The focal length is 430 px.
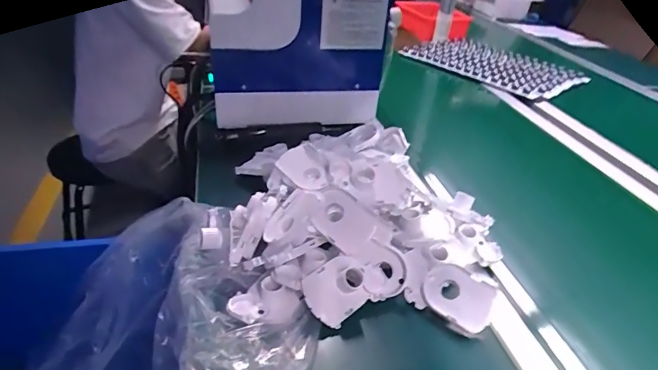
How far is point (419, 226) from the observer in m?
0.57

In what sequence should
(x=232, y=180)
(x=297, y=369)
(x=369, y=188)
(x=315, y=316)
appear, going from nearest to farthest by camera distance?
1. (x=297, y=369)
2. (x=315, y=316)
3. (x=369, y=188)
4. (x=232, y=180)

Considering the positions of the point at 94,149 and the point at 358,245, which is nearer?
the point at 358,245

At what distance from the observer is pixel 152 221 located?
0.69 meters

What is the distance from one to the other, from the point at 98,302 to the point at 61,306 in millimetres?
123

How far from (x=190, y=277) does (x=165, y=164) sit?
2.406 ft

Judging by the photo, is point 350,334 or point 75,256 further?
point 75,256

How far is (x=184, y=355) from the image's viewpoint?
17.73 inches

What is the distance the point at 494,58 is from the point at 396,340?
1030 millimetres

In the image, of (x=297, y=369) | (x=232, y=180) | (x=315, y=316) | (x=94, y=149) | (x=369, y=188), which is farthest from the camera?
(x=94, y=149)

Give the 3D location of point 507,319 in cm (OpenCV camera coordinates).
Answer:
(20.6, 15.6, 49.7)

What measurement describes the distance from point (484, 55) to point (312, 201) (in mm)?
985

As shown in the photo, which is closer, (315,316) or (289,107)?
(315,316)

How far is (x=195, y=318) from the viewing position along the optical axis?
486 mm

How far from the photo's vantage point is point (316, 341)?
47.7 cm

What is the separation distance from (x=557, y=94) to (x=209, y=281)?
3.320 ft

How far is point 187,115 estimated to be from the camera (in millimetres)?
925

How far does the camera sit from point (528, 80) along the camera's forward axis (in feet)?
3.78

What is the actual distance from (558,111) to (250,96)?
76.1 cm

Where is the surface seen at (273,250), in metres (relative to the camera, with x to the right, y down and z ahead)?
(-0.065, 0.077, 0.508)

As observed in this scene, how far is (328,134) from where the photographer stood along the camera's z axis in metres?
0.83

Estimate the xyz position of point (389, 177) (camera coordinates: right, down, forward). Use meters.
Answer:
(0.077, -0.010, 0.549)

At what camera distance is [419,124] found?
1510mm
